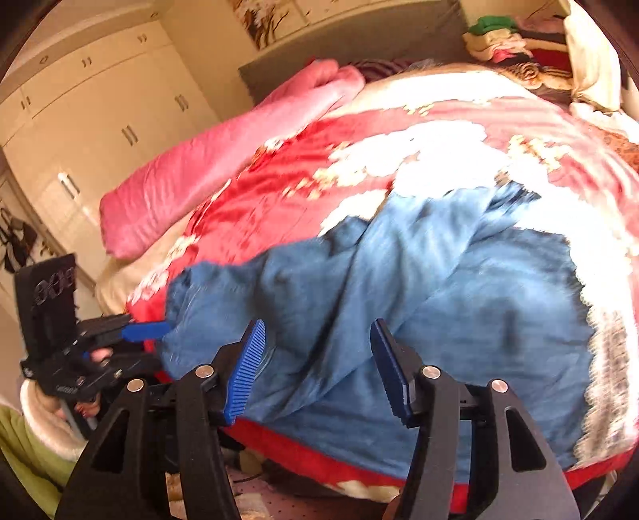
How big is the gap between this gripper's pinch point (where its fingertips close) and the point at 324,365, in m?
0.05

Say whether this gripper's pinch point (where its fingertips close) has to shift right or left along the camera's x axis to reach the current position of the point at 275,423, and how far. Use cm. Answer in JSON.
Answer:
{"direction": "left", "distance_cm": 3.4}

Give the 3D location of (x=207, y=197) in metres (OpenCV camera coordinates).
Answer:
(-0.348, -0.208, 0.707)

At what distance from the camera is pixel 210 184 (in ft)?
2.26

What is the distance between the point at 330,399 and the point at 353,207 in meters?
0.23

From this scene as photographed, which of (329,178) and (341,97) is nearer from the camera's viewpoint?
(329,178)

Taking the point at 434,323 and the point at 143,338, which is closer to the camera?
the point at 434,323

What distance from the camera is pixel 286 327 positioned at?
19.1 cm

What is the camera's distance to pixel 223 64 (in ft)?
6.33

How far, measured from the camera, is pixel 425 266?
17.0 centimetres

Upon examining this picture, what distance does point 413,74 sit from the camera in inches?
41.25

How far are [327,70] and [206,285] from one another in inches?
61.87

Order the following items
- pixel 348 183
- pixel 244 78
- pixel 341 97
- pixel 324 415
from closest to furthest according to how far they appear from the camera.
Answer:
1. pixel 324 415
2. pixel 348 183
3. pixel 341 97
4. pixel 244 78

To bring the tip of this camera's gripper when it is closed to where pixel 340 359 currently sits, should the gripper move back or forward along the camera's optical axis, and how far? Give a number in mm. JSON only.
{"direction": "forward", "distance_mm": 33}

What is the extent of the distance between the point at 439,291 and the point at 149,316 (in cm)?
40.5

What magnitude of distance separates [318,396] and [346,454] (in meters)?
0.05

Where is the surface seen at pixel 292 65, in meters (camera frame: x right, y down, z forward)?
(-0.225, -1.795, 1.689)

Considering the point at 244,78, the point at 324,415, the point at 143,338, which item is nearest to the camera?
the point at 324,415

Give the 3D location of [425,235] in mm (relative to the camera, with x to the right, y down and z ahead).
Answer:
(84, -22, 178)

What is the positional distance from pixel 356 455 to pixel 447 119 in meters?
0.56

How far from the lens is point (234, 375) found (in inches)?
3.02

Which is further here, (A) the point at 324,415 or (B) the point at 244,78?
(B) the point at 244,78

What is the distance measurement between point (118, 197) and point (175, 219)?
0.746 feet

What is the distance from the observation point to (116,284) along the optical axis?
58.1 cm

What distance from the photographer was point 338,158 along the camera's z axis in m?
0.42

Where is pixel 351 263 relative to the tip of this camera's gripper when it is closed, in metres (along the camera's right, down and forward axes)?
(0.024, -0.036, 0.054)

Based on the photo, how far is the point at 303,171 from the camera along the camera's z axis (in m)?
0.43
